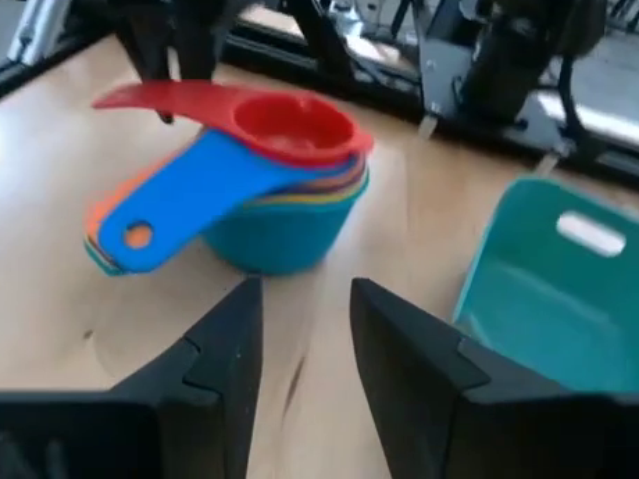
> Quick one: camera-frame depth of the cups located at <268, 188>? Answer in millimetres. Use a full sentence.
The camera depth at the cups located at <268, 188> is 180 millimeters.
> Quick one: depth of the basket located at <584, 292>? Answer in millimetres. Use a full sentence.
The camera depth at the basket located at <584, 292> is 254 millimeters.
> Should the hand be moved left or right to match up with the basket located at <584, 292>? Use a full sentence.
The side of the gripper that the basket located at <584, 292> is on is the right.
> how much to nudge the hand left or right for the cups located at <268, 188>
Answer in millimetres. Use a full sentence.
Seen from the wrist camera, the cups located at <268, 188> are offset from the fingertips by 11 millimeters left.
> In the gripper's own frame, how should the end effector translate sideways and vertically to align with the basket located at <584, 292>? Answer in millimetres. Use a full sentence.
The in-plane displacement from the gripper axis to the basket located at <584, 292> amounts to 170 millimeters right and 68 millimeters down.
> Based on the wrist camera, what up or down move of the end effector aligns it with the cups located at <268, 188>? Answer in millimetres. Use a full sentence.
In the gripper frame, the vertical correction needed to align with the cups located at <268, 188> is 8 millimeters up.
